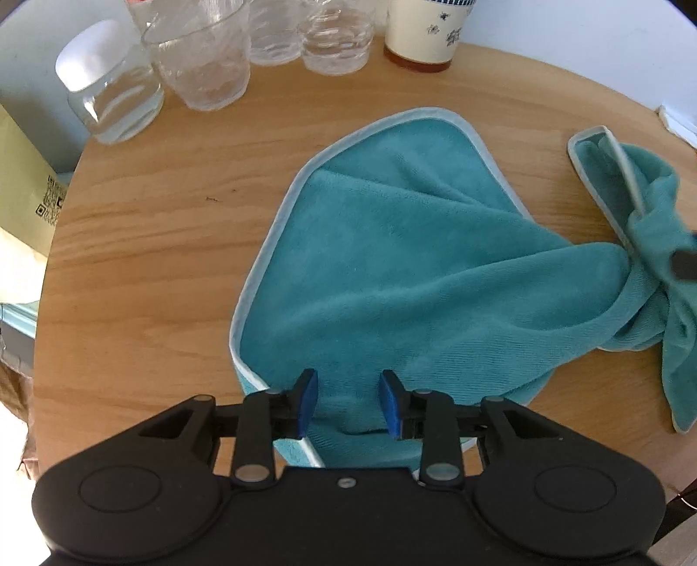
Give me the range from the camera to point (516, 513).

Approx. 4 centimeters.

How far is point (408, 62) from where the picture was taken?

Approx. 22 centimeters.

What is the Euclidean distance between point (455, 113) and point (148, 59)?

Approx. 25 centimeters.

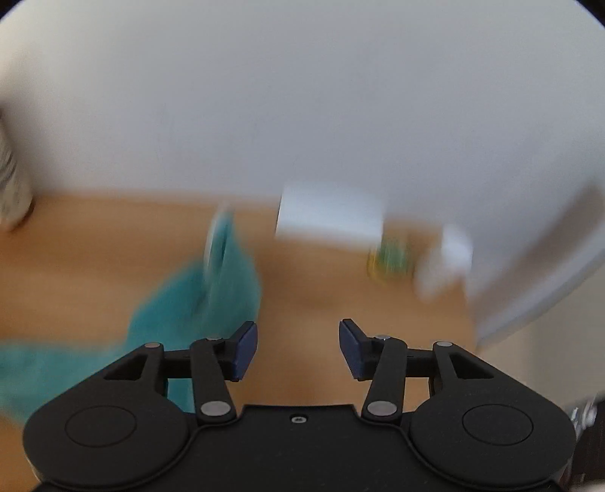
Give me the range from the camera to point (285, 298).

Approx. 30 centimeters.

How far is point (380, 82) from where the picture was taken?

Approx. 19 centimeters.

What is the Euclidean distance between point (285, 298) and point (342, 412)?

Approx. 24 centimeters.

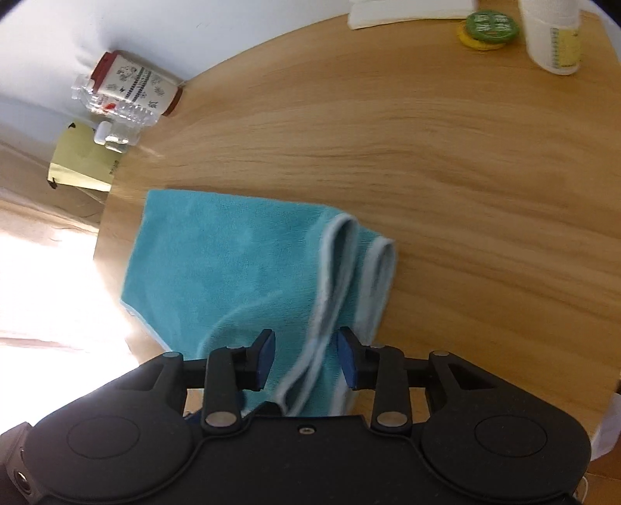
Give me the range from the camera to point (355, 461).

Approx. 4 centimeters.

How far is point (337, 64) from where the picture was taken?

Approx. 22 centimeters.

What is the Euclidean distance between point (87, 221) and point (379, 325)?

Approx. 131 centimeters.

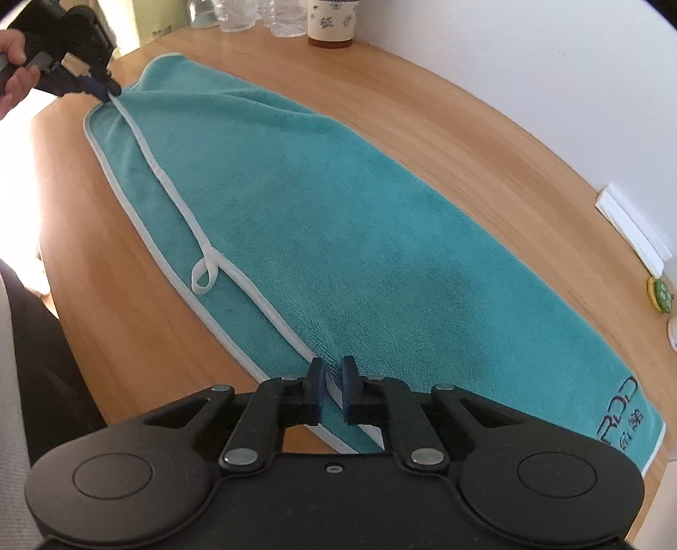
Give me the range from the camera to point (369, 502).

Approx. 4 centimeters.

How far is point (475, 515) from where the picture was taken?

Approx. 4 centimeters.

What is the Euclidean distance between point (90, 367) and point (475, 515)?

Approx. 22 centimeters.

